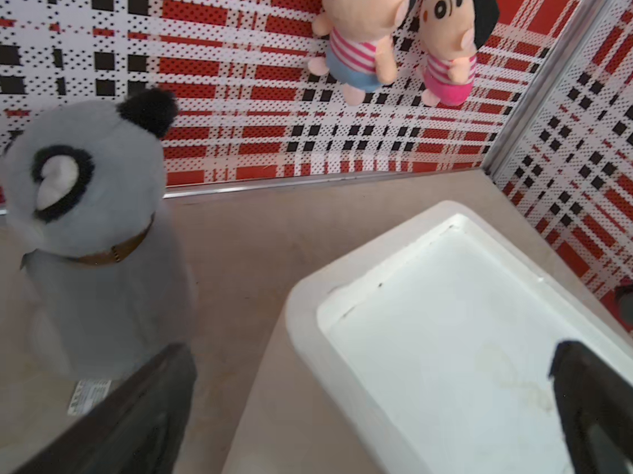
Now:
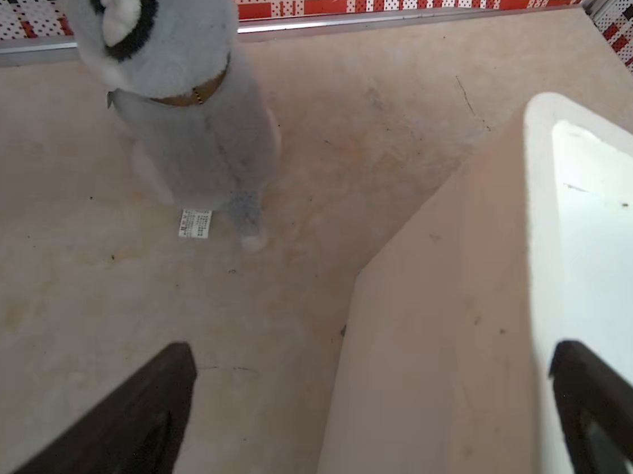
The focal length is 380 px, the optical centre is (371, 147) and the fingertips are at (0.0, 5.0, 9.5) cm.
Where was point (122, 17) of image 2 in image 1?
[59, 185]
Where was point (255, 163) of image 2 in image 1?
[166, 321]
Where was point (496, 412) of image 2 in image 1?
out of view
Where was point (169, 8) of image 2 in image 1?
[102, 177]
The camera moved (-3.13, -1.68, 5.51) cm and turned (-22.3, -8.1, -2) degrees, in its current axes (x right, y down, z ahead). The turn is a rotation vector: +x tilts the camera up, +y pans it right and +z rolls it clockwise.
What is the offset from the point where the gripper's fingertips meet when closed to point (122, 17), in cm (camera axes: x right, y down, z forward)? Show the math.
In image 1: (59, 185)
Lens distortion: small, but non-square pixels can throw off triangulation
Estimated depth ≈ 20.5 cm
Right of the camera ≈ -13.5 cm
Down from the camera ≈ -6.6 cm
From the fingertips = (right, down, depth) − fingertips = (-13.5, -6.6, 20.5) − (0.0, 5.0, 9.5) = (-13.5, -11.6, 11.0) cm
Would the fingertips close on that exact spot? no
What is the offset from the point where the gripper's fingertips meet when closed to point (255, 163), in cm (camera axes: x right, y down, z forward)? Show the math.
In image 1: (166, 321)
Lens distortion: small, but non-square pixels can throw off triangulation
Estimated depth ≈ 34.1 cm
Right of the camera ≈ -10.5 cm
Down from the camera ≈ 1.3 cm
From the fingertips = (right, down, depth) − fingertips = (-10.5, 1.3, 34.1) − (0.0, 5.0, 9.5) = (-10.5, -3.7, 24.6) cm
Would the fingertips close on that exact spot? no
